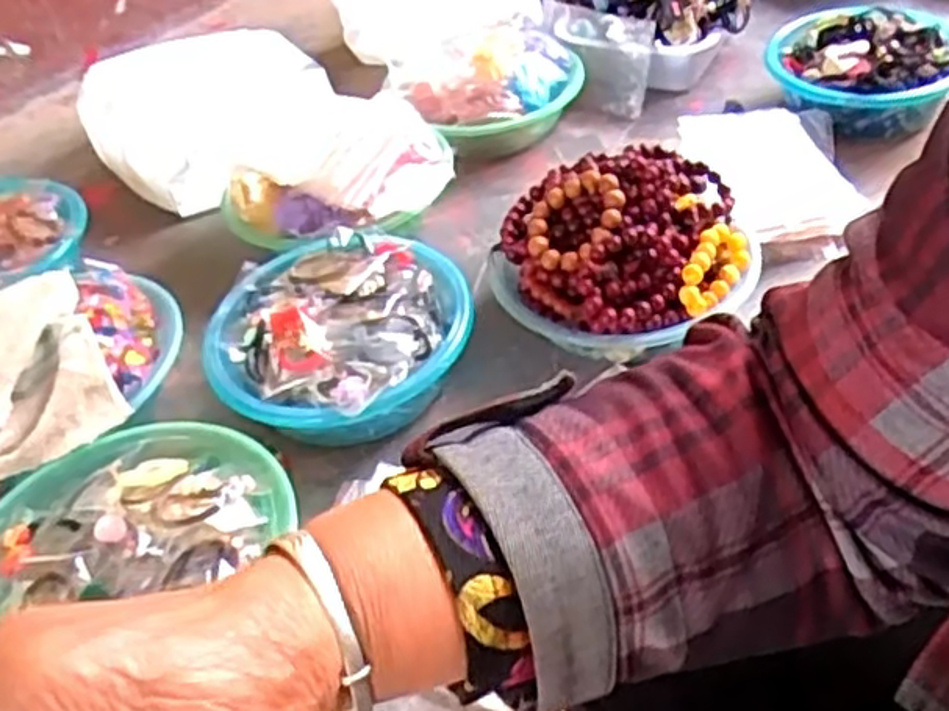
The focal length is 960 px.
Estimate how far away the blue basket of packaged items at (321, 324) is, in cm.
82.4
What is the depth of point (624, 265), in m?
0.787
